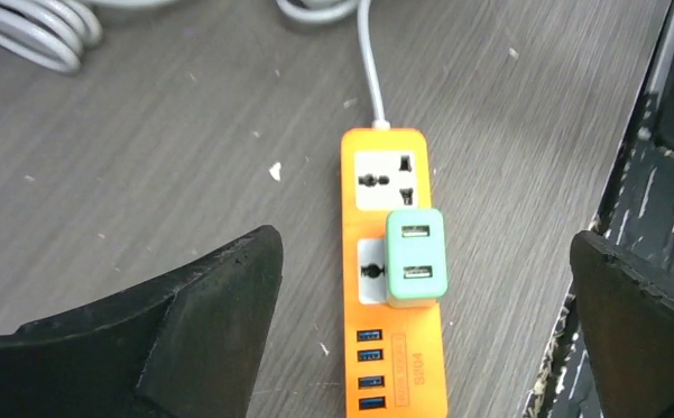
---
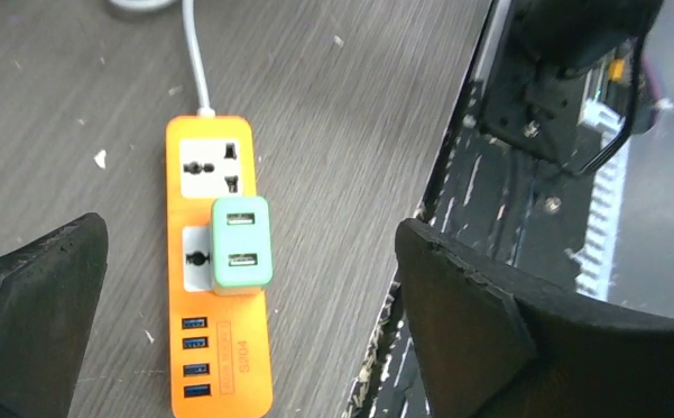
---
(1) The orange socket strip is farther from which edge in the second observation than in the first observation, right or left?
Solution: right
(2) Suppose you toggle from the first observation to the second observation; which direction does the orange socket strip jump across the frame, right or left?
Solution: left
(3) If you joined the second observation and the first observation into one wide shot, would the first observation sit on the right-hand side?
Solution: no
